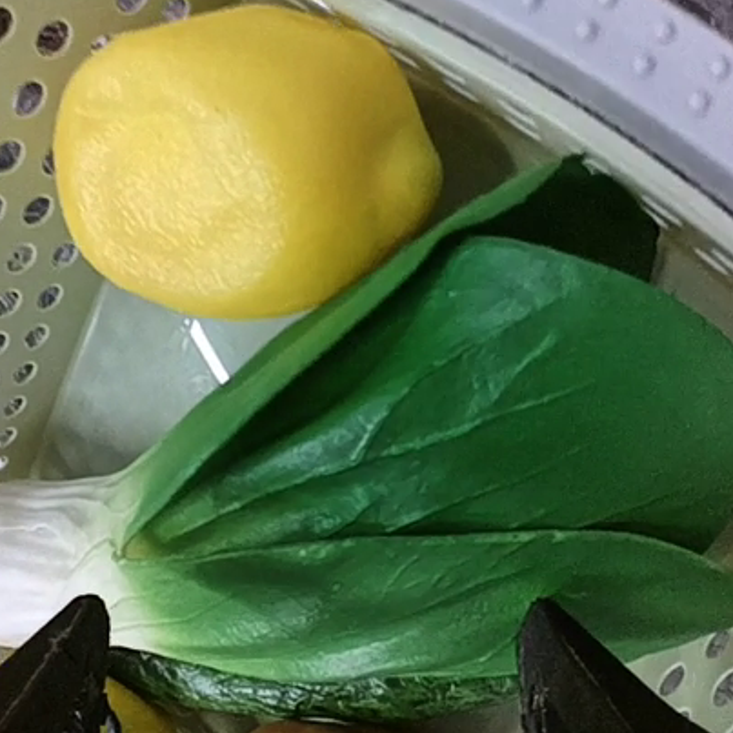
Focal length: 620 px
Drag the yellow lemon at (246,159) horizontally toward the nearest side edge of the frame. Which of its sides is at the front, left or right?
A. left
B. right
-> A. left
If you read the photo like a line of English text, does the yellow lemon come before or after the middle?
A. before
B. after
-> A. before
